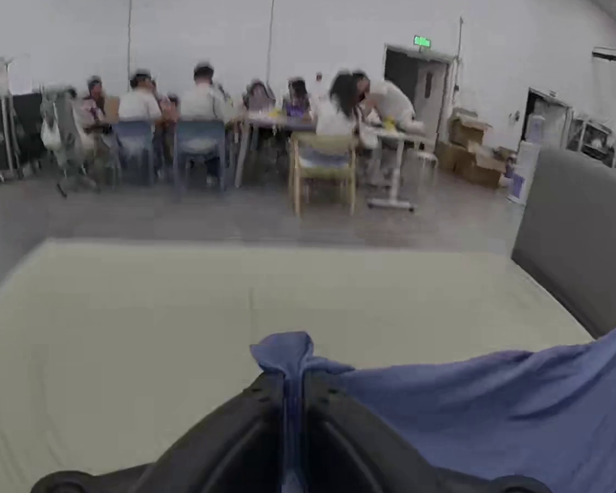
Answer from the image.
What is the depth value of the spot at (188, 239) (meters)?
2.14 metres
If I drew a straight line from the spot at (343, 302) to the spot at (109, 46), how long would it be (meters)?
6.07 metres
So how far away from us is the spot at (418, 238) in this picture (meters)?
2.53 metres
